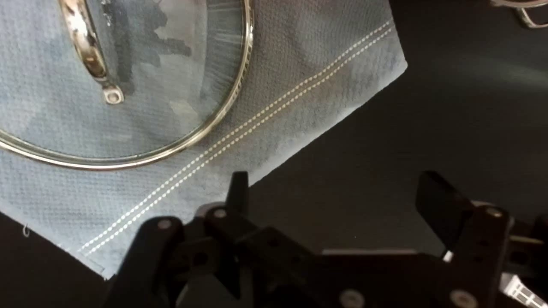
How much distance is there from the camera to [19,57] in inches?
9.33

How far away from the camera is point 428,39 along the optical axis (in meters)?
0.35

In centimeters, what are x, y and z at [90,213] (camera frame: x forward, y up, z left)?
(29.4, -5.5, 17.3)

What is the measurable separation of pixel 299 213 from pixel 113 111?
0.23m

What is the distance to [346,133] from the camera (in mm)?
365

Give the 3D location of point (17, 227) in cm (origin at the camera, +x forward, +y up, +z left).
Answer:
(27.7, -6.4, 22.8)

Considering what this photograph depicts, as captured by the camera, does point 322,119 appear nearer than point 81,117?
No

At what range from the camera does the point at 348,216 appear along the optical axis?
16.69 inches

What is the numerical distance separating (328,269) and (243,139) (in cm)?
25.0

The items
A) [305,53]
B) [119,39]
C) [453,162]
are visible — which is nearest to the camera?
[119,39]

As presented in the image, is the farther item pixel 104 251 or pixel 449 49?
pixel 449 49

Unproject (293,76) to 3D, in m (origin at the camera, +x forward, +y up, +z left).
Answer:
(0.315, 0.079, -0.018)

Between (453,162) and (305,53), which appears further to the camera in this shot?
(453,162)

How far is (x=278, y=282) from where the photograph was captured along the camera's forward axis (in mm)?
82

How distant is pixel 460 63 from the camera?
0.38 m

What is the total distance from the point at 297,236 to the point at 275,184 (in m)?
0.09

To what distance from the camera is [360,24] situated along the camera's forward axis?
0.32 m

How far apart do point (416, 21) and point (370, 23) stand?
0.06m

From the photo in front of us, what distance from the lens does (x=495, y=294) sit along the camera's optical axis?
7.1cm

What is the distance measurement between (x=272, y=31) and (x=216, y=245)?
231mm

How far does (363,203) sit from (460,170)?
0.524 ft

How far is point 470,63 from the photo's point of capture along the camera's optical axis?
0.39 metres

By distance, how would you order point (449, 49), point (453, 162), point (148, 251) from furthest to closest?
point (453, 162)
point (449, 49)
point (148, 251)
